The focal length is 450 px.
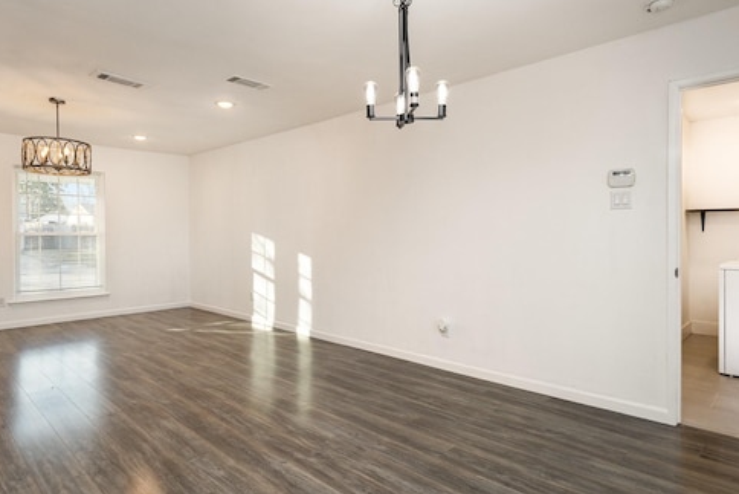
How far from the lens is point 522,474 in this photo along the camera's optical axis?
7.83ft

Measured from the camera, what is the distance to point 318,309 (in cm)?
542

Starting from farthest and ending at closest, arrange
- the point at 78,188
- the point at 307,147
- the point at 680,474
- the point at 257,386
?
the point at 78,188
the point at 307,147
the point at 257,386
the point at 680,474

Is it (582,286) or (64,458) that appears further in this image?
(582,286)

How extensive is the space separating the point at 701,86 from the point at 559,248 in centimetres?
135

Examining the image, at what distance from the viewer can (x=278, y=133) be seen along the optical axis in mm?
5911

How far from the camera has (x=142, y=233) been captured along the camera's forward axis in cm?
721

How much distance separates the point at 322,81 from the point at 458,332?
8.34 ft

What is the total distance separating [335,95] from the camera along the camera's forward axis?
4.35m

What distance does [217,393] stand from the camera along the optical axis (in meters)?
3.55

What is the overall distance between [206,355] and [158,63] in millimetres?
2841

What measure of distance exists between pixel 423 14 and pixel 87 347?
4.81m

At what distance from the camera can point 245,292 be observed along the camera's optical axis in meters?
6.57

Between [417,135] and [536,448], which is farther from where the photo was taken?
[417,135]

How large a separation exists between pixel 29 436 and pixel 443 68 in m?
3.89

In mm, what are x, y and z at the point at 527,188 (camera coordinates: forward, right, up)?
(3626, 1258, 466)

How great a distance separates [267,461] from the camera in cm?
252

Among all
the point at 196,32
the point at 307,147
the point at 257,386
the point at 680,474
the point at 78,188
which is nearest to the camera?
the point at 680,474

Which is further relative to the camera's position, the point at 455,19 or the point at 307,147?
the point at 307,147

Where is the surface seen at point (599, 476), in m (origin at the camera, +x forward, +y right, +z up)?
(2.38, 1.18, -1.18)

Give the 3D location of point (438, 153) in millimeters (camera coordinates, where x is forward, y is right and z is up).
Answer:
(4176, 639, 866)

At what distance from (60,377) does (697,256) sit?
6.83 m

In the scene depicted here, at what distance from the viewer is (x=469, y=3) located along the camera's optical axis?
264cm
